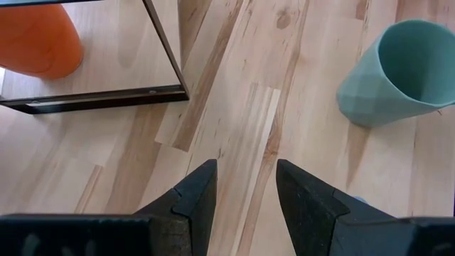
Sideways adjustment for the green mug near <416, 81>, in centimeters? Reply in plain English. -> Lining my fingers up with the green mug near <416, 81> takes a sideways move of 20 cm to the right.
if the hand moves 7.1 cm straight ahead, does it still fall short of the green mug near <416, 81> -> yes
